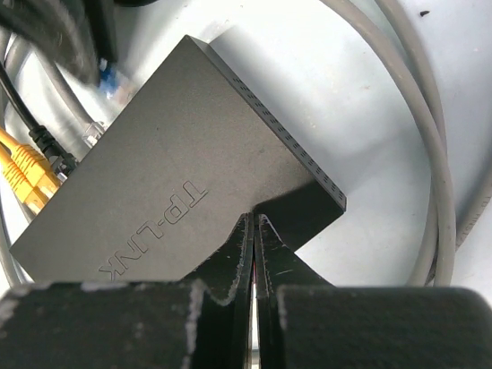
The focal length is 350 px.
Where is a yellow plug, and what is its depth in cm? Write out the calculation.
Position in the image: (33, 165)
Edges: (19, 145), (53, 192)
Apparent size = sqrt((53 - 19)^2 + (192 - 145)^2) = 58 px
Physical size: about 3.4 cm
Depth = focal length * physical size / apparent size = 350 * 3.4 / 58 = 20.5 cm
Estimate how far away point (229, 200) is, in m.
0.159
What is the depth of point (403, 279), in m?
0.168
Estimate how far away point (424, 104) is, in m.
0.138
